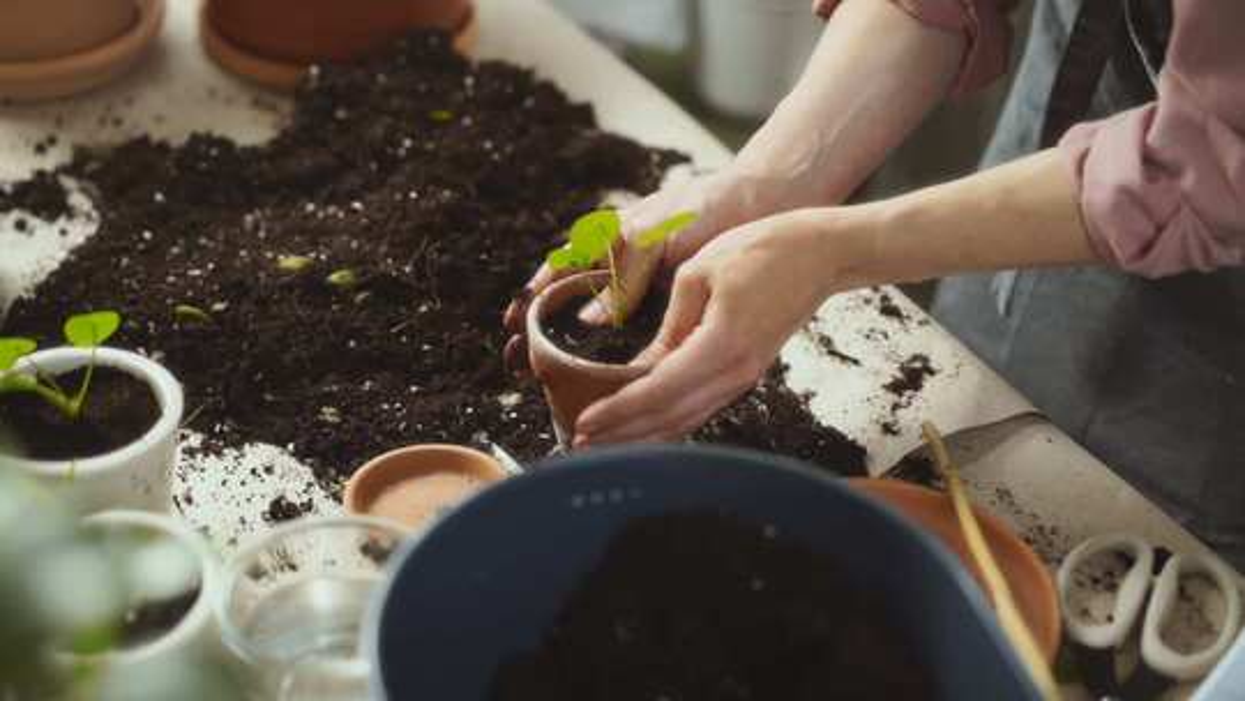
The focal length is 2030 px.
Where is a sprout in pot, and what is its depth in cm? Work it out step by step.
Position in the image: (577, 342)
Edge pixels: (559, 441), (616, 213)
Size in the image = √((616 - 559)² + (441 - 213)²) = 235 px
Real size ≈ 13.0 cm
Depth = focal length × real size / size in the image = 2030 × 13.0 / 235 = 112.3 cm
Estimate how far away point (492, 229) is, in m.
1.309
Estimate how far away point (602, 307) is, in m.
1.146
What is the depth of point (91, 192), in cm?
134.3
